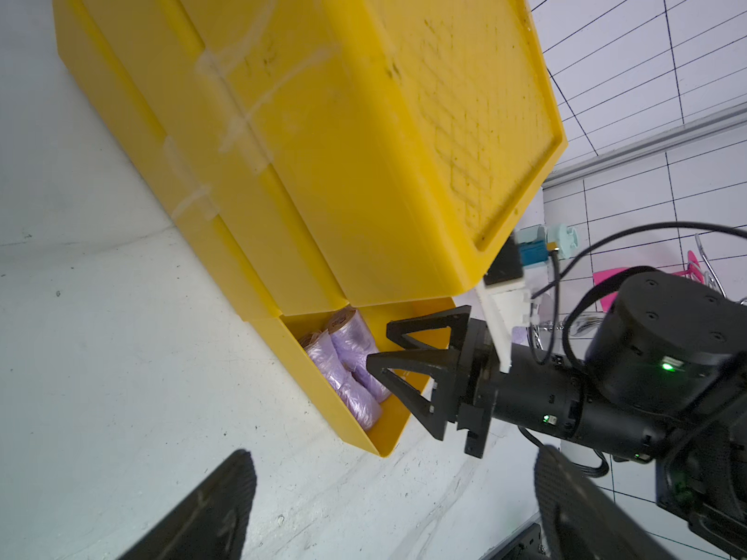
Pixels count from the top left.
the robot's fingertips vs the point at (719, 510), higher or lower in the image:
higher
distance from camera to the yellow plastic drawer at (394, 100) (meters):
0.097
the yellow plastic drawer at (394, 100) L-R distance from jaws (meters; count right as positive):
0.003
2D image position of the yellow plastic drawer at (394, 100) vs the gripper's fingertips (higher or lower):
higher
